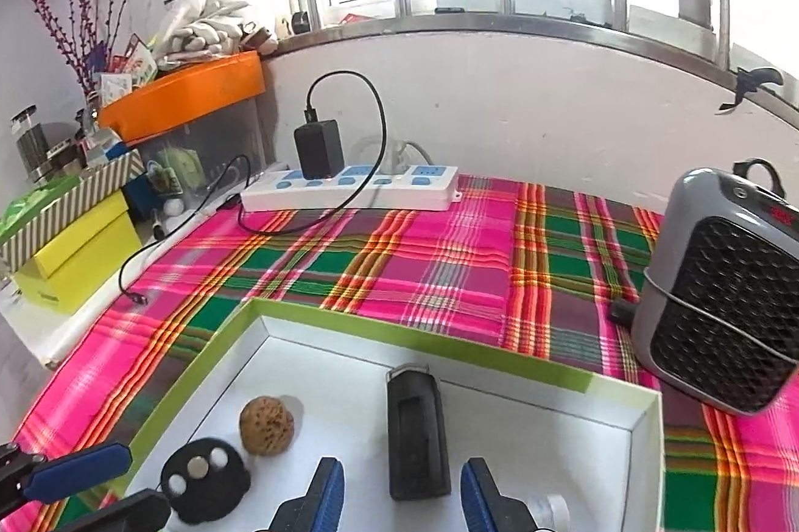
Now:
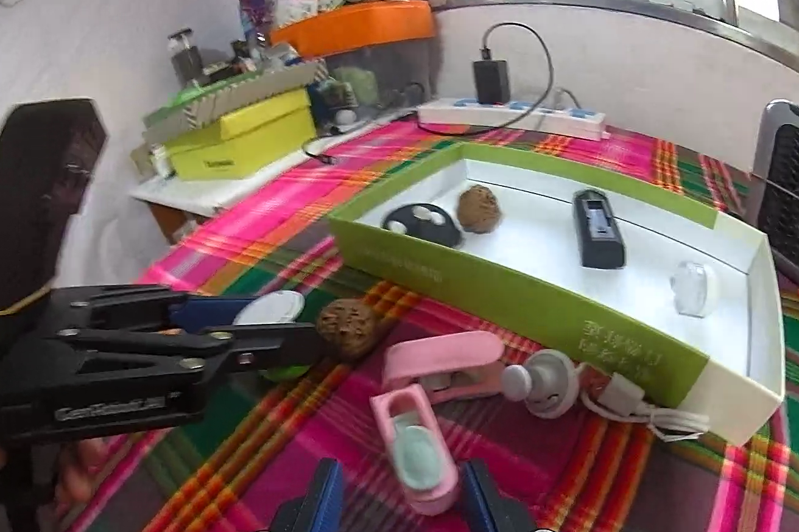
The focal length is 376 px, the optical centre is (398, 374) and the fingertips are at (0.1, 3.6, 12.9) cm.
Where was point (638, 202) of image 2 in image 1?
[479, 368]
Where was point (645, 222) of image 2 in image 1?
[491, 387]
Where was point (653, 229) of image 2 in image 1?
[502, 395]
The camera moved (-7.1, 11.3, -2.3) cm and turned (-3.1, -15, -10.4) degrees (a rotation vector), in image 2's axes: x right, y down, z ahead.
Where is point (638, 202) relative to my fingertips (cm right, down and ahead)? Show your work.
In image 1: (479, 368)
Lens distortion: too large to triangulate
Depth ≈ 19.3 cm
Right of the camera ≈ 15.9 cm
Down from the camera ≈ -11.4 cm
From the fingertips = (right, down, depth) − fingertips = (15.9, -11.4, 19.3) − (0.1, 3.6, 12.9) = (15.8, -15.0, 6.4) cm
Between the fingers? no
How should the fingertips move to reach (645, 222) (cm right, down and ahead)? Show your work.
In image 1: (491, 387)
Lens distortion: too large to triangulate
Depth ≈ 19.9 cm
Right of the camera ≈ 16.8 cm
Down from the camera ≈ -10.3 cm
From the fingertips = (right, down, depth) − fingertips = (16.8, -10.3, 19.9) − (0.1, 3.6, 12.9) = (16.7, -13.9, 7.0) cm
Between the fingers? no
